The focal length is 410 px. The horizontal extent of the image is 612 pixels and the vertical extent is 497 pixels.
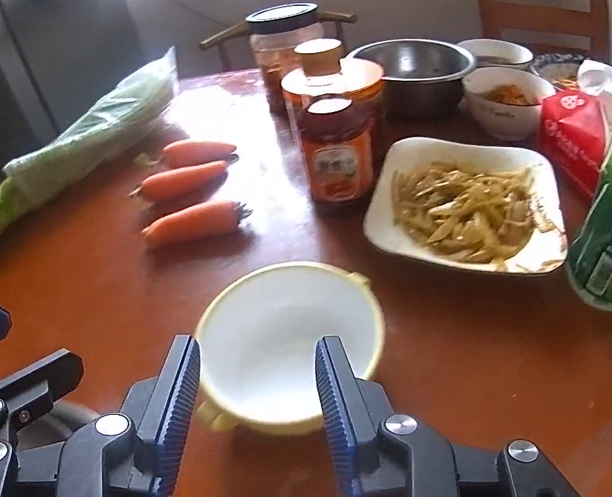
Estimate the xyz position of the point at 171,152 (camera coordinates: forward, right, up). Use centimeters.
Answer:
(46.3, -16.0, 11.6)

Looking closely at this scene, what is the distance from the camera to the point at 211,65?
1359 millimetres

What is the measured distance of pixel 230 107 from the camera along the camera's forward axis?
598 mm

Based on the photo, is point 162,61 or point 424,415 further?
point 162,61

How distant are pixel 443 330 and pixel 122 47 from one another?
54.22 inches

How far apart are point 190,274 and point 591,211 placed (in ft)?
1.08

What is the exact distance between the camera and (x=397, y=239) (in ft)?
0.99

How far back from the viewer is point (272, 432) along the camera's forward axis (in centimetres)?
20.8

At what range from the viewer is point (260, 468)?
0.22 meters

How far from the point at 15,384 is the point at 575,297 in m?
0.35

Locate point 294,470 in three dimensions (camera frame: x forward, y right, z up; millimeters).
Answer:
(220, -4, -133)

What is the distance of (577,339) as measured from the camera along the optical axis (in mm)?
244

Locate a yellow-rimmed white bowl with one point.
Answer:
[288,351]

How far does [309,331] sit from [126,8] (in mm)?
1417

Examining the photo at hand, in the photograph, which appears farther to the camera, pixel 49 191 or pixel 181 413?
pixel 49 191

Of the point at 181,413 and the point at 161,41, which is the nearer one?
the point at 181,413

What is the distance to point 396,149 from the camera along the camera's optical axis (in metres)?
0.38

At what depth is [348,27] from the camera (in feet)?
3.96
